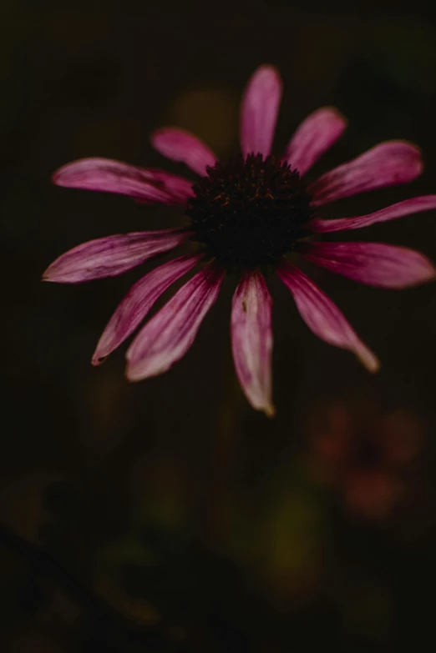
the pink petal at pixel (111, 254) how wide
Report lengths in cm. Round it.
=> 1cm.
Is the flower disc florets more than 4cm wide, edge to edge?
1. No
2. Yes
=> 1
What's the end-to-end length of the pink petal at pixel (111, 254)?
1. 4cm
2. 6cm
=> 1
Depth estimate for the flower disc florets, please.
1. 23cm
2. 13cm
3. 4cm
4. 7cm
=> 1
